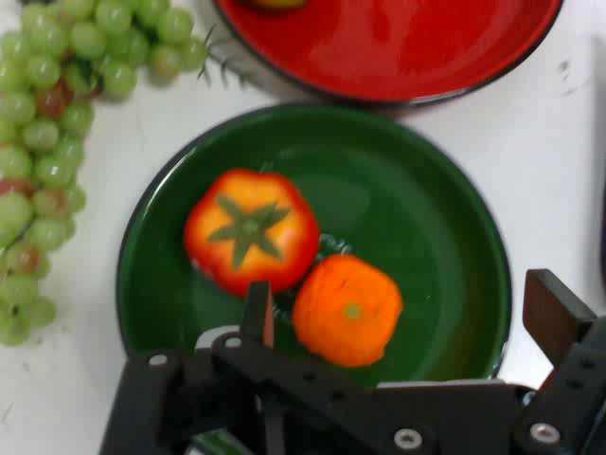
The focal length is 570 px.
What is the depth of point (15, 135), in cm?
32.0
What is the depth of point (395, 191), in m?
0.358
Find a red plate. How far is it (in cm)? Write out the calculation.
Position in the image: (398, 56)
Endpoints: (254, 51), (531, 51)
Apparent size = 531 − 254 = 277 px
Physical size ≈ 17.3 cm
Distance from the camera = focal length × physical size / apparent size = 570 × 17.3 / 277 = 35.6 cm
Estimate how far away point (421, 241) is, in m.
0.352
